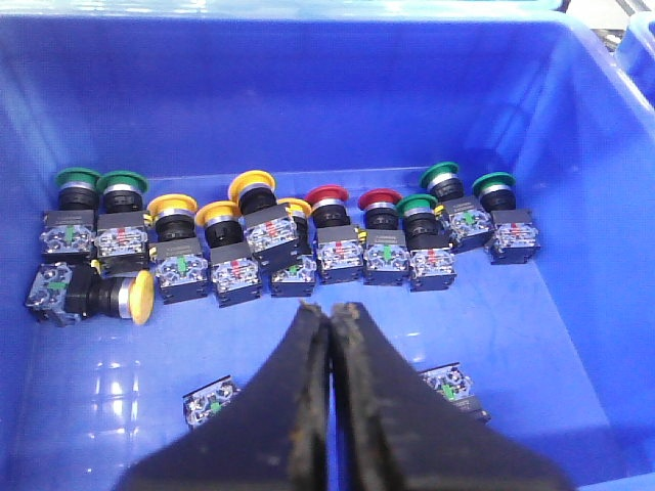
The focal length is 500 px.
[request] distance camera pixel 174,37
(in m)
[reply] 0.336
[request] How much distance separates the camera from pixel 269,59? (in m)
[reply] 0.362
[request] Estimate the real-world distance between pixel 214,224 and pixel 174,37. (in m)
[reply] 0.136
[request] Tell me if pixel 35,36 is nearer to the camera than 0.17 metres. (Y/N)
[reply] N
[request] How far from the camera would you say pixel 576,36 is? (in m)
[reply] 0.372
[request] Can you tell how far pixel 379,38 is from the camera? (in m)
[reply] 0.363
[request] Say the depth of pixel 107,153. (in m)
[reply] 0.408
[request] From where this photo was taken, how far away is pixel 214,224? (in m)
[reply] 0.390
